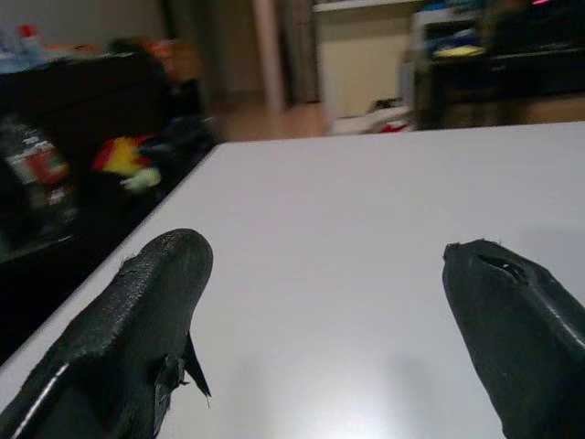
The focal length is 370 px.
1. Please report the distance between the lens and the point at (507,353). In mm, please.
75 millimeters
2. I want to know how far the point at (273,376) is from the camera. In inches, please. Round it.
10 inches
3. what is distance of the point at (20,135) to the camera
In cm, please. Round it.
119 centimeters
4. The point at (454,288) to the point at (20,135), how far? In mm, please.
1460 millimeters
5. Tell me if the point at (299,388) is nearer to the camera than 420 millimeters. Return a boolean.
True
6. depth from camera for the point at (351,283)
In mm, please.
322 millimeters
